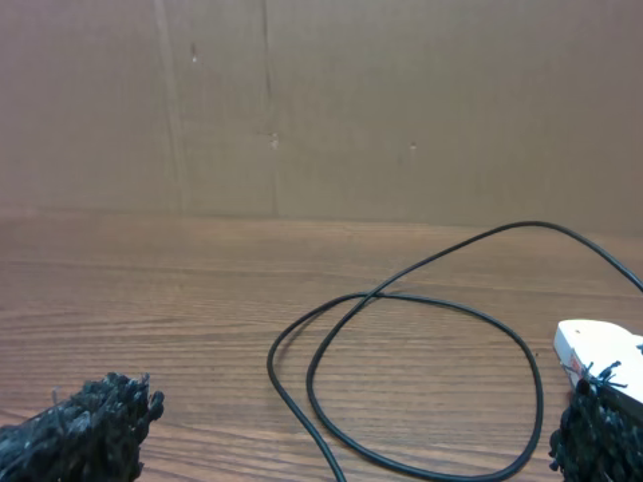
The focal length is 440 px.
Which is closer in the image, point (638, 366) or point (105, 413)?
point (105, 413)

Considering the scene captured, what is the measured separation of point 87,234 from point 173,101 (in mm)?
218

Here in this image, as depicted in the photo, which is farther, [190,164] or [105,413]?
[190,164]

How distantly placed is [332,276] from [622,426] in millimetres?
433

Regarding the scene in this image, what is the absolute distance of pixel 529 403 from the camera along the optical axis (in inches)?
12.63

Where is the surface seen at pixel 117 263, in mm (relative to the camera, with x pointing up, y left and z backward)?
(-27, 244, -547)

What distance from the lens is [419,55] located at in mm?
535

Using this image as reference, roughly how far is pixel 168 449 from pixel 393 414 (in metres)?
0.16

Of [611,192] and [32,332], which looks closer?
[32,332]

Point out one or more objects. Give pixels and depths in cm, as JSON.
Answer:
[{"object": "socket", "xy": [612, 351], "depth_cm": 29.1}, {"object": "brown cardboard wall", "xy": [365, 107], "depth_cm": 57.4}]

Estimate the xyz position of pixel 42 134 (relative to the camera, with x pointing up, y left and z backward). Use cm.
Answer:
(15.5, 40.4, -66.6)

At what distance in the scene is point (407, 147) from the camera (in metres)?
0.58

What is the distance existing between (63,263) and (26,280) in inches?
1.72

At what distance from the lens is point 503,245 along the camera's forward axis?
0.56 metres

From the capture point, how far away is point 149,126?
2.081 feet

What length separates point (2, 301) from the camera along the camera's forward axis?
47.9cm

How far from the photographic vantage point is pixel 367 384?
1.144 feet

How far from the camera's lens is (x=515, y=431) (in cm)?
29.9
